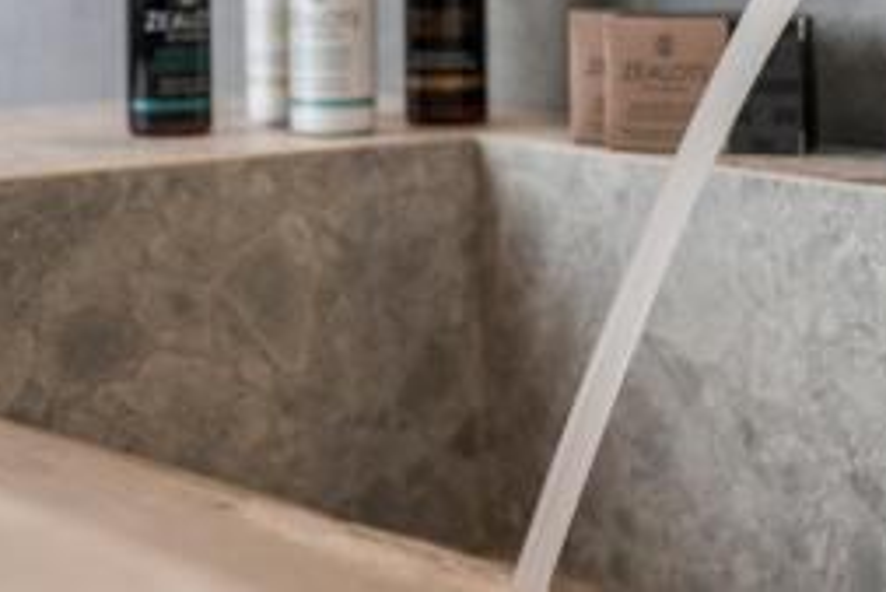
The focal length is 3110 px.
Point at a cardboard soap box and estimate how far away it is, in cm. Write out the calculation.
Pixel: (656, 75)
Edge pixels: (621, 148), (688, 15)
Size in pixels = √((688 - 621)² + (148 - 15)²) = 149 px
Physical size ≈ 5.6 cm
Depth = focal length · physical size / size in pixels = 3110 · 5.6 / 149 = 116.9 cm
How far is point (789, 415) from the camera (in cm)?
109.3
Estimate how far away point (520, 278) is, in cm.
121.2
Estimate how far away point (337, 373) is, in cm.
118.5
